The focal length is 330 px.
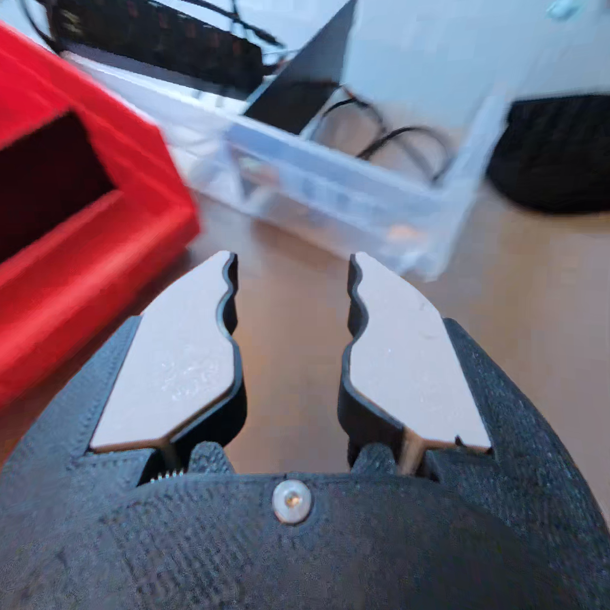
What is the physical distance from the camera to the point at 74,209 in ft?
0.814

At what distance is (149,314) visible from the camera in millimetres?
91

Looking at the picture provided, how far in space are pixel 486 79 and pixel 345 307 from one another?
0.312 m

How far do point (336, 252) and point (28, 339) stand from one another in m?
0.197

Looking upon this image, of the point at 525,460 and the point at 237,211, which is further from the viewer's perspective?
the point at 237,211

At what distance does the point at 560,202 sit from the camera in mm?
260

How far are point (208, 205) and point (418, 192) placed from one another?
175 mm

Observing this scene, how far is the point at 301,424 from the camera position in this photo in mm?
205

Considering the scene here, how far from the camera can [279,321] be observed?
230 millimetres

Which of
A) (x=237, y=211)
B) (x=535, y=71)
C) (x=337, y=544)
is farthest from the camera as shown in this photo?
(x=535, y=71)

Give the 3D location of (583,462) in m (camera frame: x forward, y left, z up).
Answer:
(0.204, -0.160, -0.089)

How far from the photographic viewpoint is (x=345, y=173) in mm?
177

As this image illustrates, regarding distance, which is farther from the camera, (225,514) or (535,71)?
(535,71)

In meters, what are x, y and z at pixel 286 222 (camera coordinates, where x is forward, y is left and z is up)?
(0.262, 0.016, 0.069)

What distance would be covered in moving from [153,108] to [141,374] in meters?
0.212

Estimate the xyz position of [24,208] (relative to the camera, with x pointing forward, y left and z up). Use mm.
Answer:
(216, 197, 68)

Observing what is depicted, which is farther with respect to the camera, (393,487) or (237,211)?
(237,211)

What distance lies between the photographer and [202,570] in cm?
4.6

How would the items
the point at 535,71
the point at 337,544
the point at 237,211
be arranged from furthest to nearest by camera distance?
the point at 535,71 > the point at 237,211 > the point at 337,544

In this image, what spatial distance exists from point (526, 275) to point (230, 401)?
257 mm

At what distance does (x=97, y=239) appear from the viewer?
0.248 metres

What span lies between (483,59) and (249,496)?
47.8cm

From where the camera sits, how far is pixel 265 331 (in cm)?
22.7
